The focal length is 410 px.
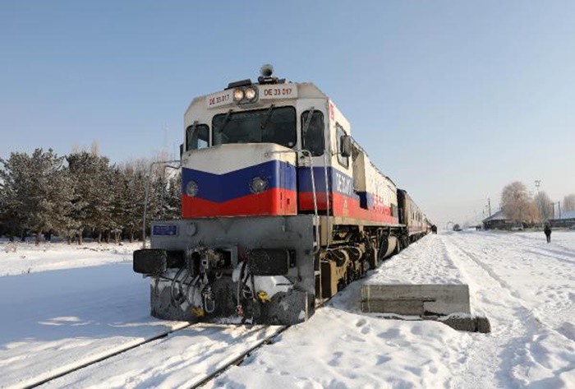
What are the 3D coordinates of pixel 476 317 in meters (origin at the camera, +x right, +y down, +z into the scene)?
(2.54, 1.66, 5.55)

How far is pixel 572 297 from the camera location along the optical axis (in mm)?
7574

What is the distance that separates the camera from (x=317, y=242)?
5.46m

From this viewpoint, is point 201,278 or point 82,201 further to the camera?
point 82,201

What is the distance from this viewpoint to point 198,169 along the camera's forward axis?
20.2 feet

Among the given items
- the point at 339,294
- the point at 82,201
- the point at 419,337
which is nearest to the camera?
the point at 419,337

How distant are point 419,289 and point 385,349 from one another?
5.53ft

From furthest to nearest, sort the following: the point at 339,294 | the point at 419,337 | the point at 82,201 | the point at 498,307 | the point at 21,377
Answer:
1. the point at 82,201
2. the point at 339,294
3. the point at 498,307
4. the point at 419,337
5. the point at 21,377

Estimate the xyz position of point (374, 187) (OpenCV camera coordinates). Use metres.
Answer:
(2.44, -0.18, 11.52)

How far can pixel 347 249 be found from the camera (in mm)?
7605

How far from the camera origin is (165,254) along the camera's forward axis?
580cm

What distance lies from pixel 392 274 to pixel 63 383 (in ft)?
17.5

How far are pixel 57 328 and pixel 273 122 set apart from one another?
171 inches

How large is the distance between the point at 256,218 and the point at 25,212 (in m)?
33.3

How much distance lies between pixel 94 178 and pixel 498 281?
129ft

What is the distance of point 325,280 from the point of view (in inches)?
234

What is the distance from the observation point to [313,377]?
3.74m

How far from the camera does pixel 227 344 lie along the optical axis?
195 inches

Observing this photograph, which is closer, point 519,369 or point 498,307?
point 519,369

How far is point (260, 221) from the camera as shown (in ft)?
18.3

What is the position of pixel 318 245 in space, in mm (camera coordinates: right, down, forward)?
(409, 675, 5469)

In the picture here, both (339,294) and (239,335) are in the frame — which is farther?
(339,294)

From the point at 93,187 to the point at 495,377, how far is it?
40.3 metres
